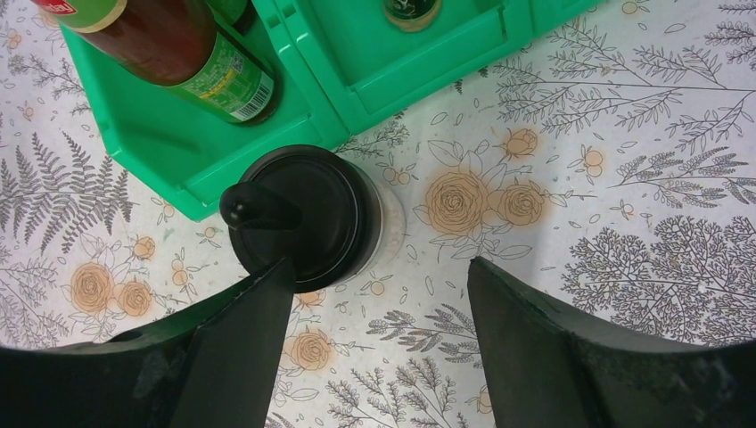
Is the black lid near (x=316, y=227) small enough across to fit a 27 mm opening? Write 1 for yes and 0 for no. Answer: 0
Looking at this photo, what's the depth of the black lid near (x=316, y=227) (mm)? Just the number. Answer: 150
